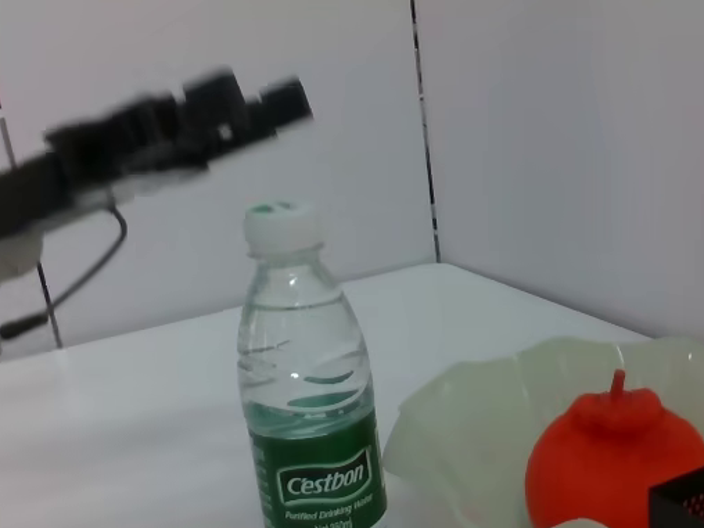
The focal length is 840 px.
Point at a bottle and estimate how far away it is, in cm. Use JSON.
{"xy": [304, 362], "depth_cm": 36.1}
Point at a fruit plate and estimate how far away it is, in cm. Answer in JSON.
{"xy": [466, 431], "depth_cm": 46.7}
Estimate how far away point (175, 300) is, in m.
0.843
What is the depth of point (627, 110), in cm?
64.3
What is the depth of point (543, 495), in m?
0.388
